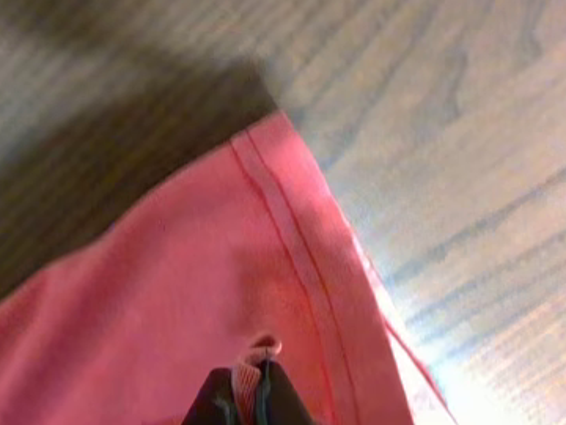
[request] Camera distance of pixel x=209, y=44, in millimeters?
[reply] Estimated at 154 mm.
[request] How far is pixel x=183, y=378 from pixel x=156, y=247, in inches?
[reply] Estimated: 1.9 in.
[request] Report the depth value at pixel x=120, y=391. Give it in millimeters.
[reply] Roughly 172 mm.
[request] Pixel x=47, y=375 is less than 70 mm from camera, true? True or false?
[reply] false
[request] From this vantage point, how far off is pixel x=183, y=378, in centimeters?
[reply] Around 17.7 cm.
